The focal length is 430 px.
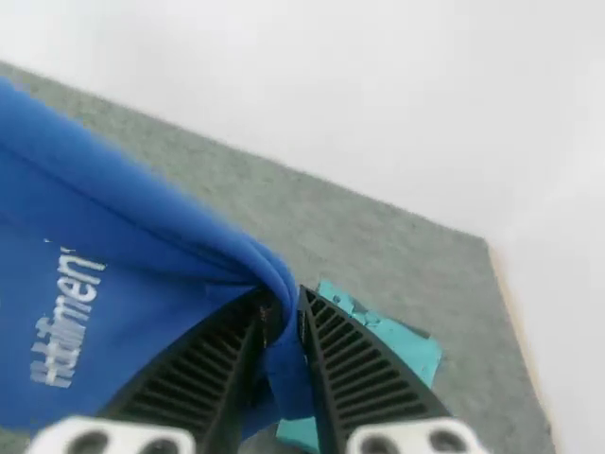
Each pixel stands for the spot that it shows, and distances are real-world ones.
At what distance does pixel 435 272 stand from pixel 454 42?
0.304 metres

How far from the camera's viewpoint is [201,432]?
0.078 m

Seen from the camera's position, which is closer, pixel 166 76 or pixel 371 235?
pixel 166 76

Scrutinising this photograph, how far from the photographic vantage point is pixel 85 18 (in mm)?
480

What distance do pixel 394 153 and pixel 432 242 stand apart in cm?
15.3

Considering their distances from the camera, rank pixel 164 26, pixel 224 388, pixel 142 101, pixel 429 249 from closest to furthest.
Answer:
pixel 224 388
pixel 164 26
pixel 142 101
pixel 429 249

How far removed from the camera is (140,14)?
0.479m

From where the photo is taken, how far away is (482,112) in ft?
1.833

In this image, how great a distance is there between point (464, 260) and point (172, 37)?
0.510m

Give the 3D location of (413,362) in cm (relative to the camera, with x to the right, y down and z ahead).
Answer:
(10.4, 13.8, 43.5)

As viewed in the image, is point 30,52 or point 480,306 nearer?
point 30,52

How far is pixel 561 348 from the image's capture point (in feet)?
1.866

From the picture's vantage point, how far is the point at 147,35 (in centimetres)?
49.5

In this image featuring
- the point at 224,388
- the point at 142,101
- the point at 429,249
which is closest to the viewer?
the point at 224,388

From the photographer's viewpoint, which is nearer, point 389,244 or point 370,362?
point 370,362

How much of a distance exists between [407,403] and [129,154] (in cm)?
49.6

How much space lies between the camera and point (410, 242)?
2.074ft

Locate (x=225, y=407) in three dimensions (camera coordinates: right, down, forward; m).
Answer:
(-0.017, 0.036, 0.086)

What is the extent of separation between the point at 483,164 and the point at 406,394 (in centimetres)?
59.6

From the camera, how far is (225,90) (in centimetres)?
54.4

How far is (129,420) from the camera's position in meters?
0.078

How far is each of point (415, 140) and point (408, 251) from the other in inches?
6.19

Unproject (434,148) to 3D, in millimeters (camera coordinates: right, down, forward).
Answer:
(173, -111, 601)
